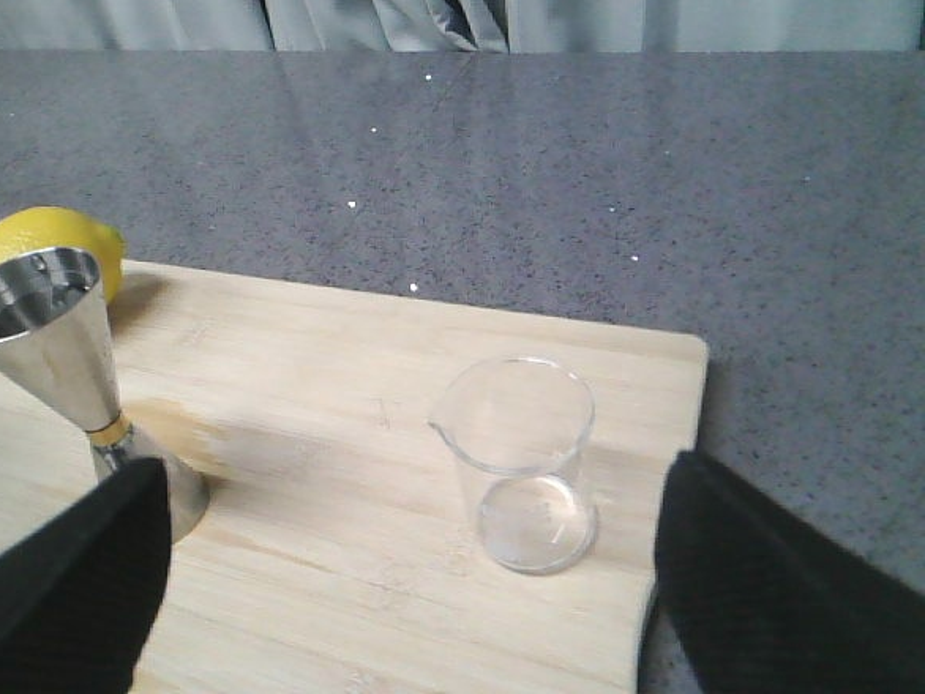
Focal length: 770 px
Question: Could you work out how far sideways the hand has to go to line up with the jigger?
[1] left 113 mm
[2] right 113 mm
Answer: [1]

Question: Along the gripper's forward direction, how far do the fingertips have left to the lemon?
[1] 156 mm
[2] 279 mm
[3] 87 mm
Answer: [2]

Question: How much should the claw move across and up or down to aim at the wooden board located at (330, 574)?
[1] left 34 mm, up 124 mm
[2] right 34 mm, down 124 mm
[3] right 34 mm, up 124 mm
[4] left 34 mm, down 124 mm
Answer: [4]

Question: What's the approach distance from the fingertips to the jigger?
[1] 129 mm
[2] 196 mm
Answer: [1]

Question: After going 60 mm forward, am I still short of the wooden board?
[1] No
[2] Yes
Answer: [2]

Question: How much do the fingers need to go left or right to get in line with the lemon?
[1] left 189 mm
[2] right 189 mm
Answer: [1]

